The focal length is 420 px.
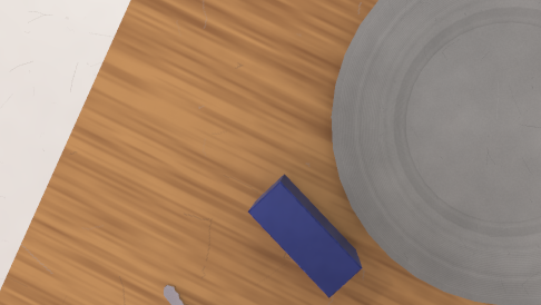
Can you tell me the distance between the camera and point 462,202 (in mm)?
210

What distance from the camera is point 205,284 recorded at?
0.23m

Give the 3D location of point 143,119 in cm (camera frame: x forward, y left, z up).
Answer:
(22.7, 6.8, 1.8)

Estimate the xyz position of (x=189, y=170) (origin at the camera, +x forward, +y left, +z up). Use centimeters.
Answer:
(22.7, 4.3, -1.0)

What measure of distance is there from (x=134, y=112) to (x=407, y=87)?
0.471 ft

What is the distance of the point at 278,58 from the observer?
218mm

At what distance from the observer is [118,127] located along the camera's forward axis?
22.9cm

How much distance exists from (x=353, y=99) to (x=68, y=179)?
0.16 metres

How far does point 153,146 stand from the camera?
0.747ft

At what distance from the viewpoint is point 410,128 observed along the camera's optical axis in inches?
8.25

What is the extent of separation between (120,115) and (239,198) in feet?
0.26

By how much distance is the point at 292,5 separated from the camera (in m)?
0.21

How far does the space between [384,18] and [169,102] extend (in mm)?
118

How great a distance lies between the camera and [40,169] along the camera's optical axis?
0.23 m
